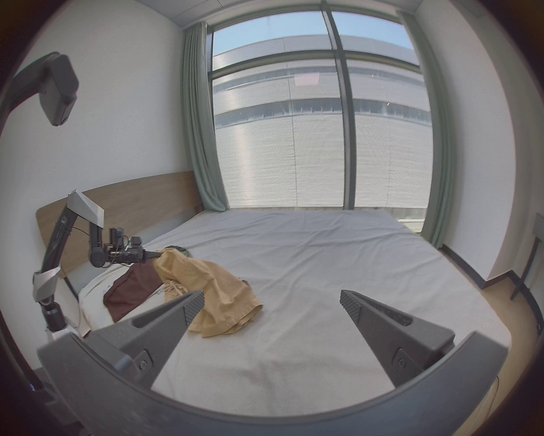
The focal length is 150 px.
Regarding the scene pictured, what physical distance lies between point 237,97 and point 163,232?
1.530 m

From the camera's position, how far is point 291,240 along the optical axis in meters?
0.856

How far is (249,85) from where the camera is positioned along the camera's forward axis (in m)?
1.214

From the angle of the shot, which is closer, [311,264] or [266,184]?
[311,264]

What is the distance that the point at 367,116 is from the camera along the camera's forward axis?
105.3 cm

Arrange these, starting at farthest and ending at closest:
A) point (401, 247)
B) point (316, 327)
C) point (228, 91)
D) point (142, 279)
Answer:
1. point (228, 91)
2. point (401, 247)
3. point (142, 279)
4. point (316, 327)

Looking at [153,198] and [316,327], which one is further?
[153,198]

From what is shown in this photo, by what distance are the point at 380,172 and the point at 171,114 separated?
2.196m

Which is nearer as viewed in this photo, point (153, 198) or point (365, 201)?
point (153, 198)

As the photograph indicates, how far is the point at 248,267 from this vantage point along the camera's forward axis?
25.26 inches

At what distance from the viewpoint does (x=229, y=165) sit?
1.497 metres

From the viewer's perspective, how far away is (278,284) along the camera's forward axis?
527 millimetres

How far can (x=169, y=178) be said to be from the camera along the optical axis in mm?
1179

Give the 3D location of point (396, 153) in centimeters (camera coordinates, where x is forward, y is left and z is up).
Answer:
(108.4, -120.6, 61.7)

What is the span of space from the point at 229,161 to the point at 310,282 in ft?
4.667

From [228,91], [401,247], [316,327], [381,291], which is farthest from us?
[228,91]

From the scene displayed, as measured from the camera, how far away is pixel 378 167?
1.173 m

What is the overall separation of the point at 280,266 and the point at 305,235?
1.098ft

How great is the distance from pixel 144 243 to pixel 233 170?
1.094 m

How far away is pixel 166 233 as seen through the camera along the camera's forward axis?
1047mm

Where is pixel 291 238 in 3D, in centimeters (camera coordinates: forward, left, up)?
(87.8, -11.9, -12.0)

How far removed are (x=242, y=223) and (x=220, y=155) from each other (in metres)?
0.846

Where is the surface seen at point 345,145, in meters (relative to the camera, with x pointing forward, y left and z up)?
(1.233, -0.702, 0.692)
